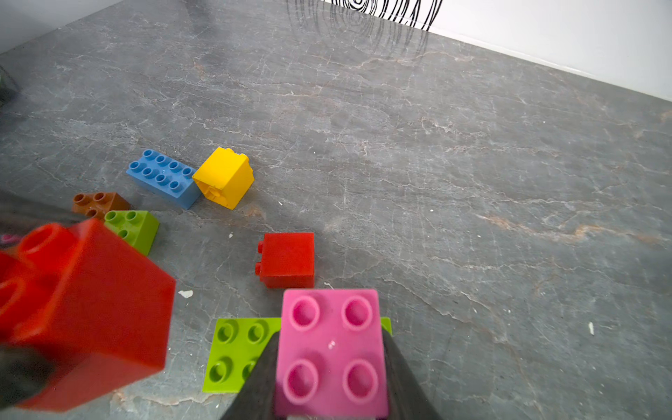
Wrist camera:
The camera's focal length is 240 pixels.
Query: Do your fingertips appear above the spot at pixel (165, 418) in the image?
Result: Yes
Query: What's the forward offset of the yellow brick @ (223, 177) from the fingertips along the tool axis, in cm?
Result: 13.3 centimetres
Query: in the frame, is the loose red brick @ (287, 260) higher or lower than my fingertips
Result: Higher
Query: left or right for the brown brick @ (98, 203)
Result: Left
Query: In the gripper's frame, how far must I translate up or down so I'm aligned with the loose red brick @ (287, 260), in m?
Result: 0.020 metres down
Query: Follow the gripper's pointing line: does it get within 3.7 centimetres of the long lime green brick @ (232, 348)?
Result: No
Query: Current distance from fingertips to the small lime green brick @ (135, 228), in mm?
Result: 190 millimetres
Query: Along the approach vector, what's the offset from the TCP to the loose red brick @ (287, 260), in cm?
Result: 7.5 centimetres
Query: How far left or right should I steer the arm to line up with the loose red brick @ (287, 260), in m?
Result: 0.032 metres to the left
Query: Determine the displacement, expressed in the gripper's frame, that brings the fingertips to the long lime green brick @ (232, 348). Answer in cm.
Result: 5.3 centimetres to the left, 3.3 centimetres down and 2.0 centimetres forward
